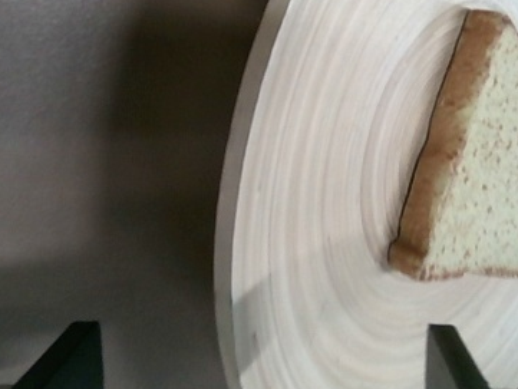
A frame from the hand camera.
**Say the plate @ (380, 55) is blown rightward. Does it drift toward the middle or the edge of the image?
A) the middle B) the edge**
B

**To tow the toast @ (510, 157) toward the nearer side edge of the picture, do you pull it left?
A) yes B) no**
B

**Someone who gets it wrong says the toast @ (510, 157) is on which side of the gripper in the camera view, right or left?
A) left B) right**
A

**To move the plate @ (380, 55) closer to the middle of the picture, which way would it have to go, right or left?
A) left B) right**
A

